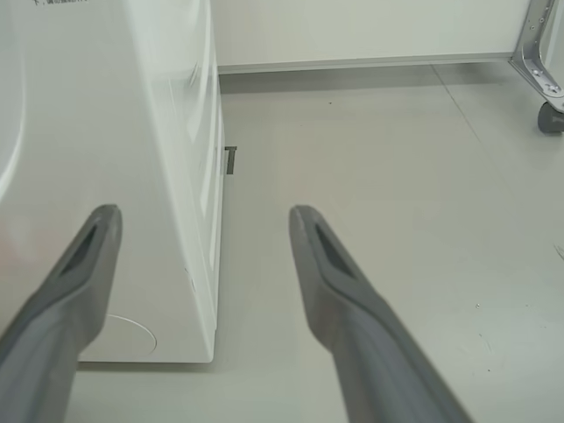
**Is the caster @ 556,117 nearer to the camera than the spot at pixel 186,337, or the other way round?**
The spot at pixel 186,337 is closer to the camera.

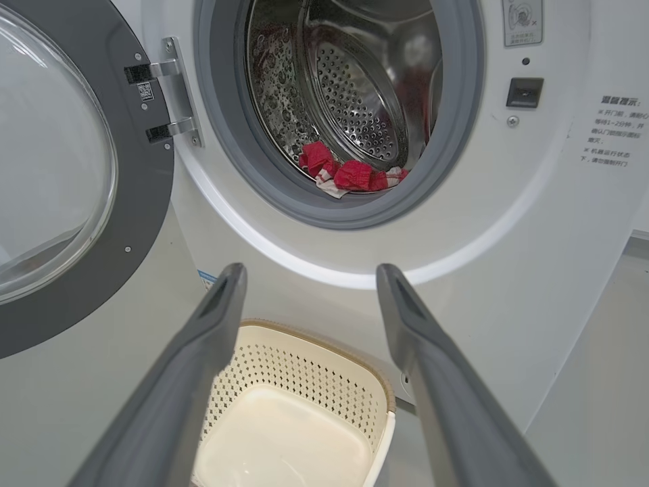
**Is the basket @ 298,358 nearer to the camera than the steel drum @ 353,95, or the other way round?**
The basket is closer to the camera.

